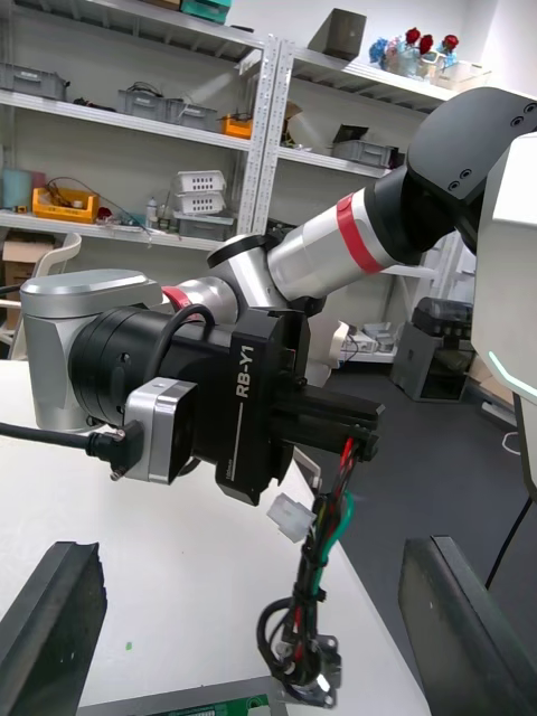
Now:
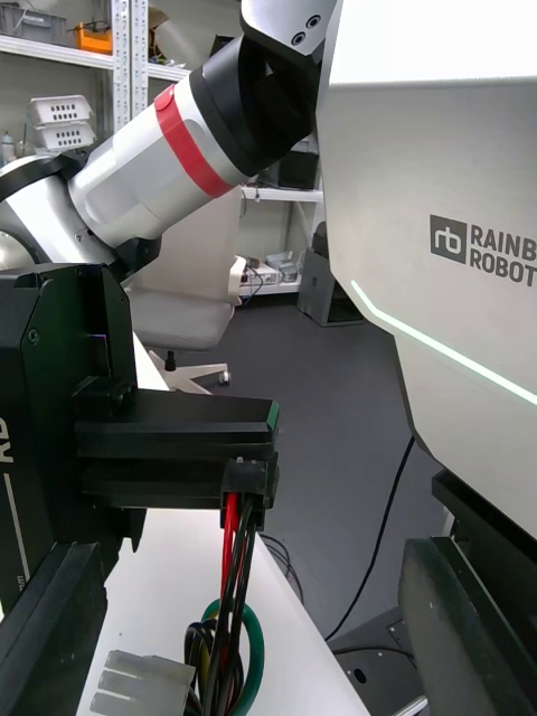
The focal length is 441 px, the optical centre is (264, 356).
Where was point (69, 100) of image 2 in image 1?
[209, 174]
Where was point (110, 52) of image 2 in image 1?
[248, 137]
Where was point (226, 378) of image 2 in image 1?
hidden
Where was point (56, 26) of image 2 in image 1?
[209, 116]
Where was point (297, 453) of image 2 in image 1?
[376, 524]
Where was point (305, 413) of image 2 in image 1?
[389, 484]
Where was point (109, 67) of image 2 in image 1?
[245, 149]
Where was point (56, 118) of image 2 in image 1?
[195, 188]
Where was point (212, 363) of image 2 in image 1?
hidden
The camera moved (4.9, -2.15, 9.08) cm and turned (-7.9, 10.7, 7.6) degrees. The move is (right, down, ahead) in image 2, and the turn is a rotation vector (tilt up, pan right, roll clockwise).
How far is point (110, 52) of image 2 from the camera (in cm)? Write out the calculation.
Same point in image 1: (248, 137)
Lens distortion: too large to triangulate
Estimated depth ≈ 240.3 cm
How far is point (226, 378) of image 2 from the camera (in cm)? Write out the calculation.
Same point in image 1: hidden, so can't triangulate
Estimated depth ≈ 244.8 cm
